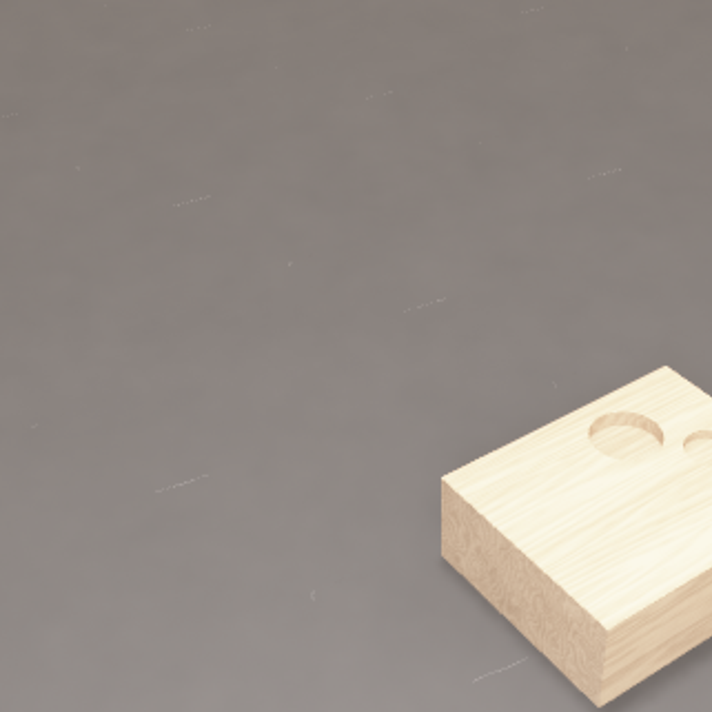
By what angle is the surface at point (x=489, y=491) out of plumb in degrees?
approximately 90 deg

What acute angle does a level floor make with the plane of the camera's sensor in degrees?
approximately 53 deg

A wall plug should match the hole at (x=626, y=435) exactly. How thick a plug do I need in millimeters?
approximately 35 millimetres

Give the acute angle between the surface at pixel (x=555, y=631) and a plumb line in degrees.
approximately 0 deg

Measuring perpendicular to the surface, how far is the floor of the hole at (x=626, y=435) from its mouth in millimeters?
approximately 8 millimetres

